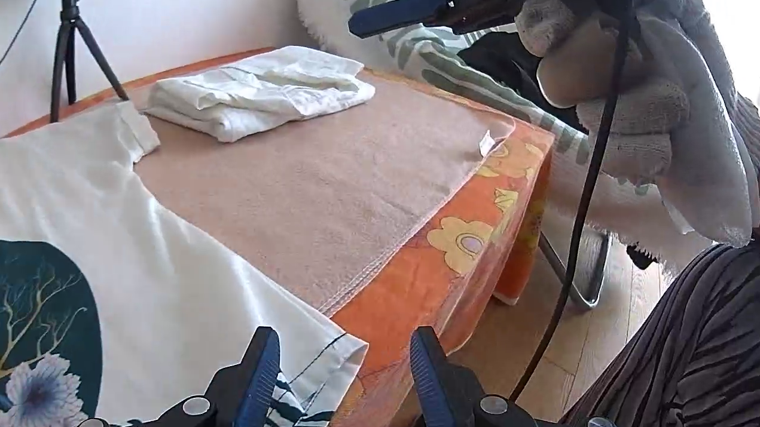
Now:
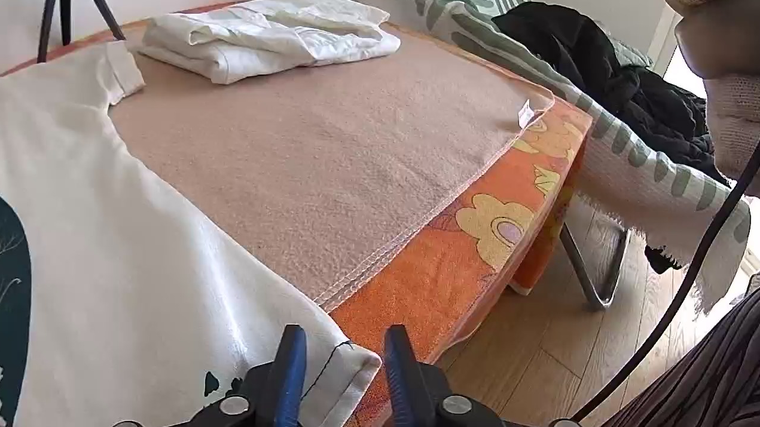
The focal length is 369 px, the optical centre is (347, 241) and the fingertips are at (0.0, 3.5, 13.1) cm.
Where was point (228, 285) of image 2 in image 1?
[261, 304]
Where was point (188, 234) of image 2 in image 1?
[224, 267]
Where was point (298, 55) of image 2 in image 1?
[289, 113]
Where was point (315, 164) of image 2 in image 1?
[313, 205]
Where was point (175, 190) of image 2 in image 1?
[205, 233]
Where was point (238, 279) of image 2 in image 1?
[267, 293]
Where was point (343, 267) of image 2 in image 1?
[342, 281]
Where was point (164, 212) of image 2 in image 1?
[200, 251]
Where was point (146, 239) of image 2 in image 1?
[190, 271]
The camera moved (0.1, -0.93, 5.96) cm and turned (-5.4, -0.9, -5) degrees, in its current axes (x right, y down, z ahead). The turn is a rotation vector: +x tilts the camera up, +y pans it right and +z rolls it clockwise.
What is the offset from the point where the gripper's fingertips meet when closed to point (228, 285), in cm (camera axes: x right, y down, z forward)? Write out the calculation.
Same point in image 1: (261, 304)
Lens distortion: small
With the camera's turn undone = (261, 304) rotated by (5.4, 0.9, 5) degrees = (264, 261)
Parallax in x = 264 - 228 = 36 px
Pixels from centre = 264 - 347 = -83 px
Depth = (focal length * move right - pixels from centre * move ahead) / parallax = (369 * 0.1 - (-83) * 5.96) / 36 = (36.9 - (-494.68)) / 36 = 531.58 / 36 = 14.8 cm
Right of the camera ≈ -5.0 cm
Down from the camera ≈ 1.8 cm
From the fingertips = (right, down, depth) - fingertips = (-5.0, 1.8, 14.8) - (0.0, 3.5, 13.1) = (-5.0, -1.7, 1.7) cm
If I closed now, would that point be between the fingertips? no
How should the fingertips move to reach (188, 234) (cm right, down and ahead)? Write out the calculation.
Same point in image 1: (224, 267)
Lens distortion: too large to triangulate
Depth by eye ≈ 14.8 cm
Right of the camera ≈ -6.8 cm
Down from the camera ≈ -0.3 cm
From the fingertips = (right, down, depth) - fingertips = (-6.8, -0.3, 14.8) - (0.0, 3.5, 13.1) = (-6.8, -3.8, 1.7) cm
If I closed now, would that point be between the fingertips? no
